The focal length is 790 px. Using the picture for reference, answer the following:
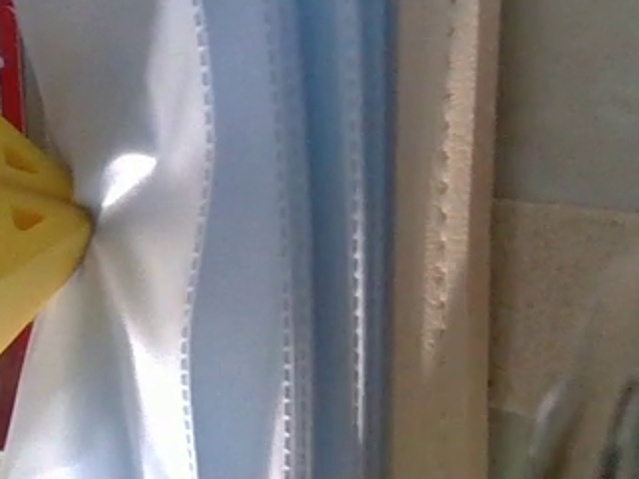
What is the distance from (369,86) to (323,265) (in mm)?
20

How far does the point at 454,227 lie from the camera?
0.084 meters

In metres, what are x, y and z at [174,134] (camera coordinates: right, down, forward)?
(-0.019, -0.014, 0.101)

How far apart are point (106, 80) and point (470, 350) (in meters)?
0.064

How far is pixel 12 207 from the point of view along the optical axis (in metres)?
0.111

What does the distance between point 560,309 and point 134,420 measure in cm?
6.6

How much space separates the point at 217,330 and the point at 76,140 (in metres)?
0.043

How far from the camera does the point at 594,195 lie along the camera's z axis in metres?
0.077

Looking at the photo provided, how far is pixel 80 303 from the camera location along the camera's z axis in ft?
0.408

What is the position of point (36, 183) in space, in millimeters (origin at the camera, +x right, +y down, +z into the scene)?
(-45, -9, 119)

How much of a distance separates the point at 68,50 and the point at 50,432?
6.6 centimetres

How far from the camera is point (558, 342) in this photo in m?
0.081

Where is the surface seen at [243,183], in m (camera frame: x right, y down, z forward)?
(-0.009, -0.007, 0.092)

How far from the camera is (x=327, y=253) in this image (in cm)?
8.9

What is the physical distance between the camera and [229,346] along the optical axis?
0.321 ft

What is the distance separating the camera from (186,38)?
9.6 centimetres

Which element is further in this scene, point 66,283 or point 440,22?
point 66,283

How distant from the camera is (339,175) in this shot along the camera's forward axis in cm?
8.7

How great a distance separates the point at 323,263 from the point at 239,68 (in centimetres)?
2.4

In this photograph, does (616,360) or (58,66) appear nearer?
(616,360)
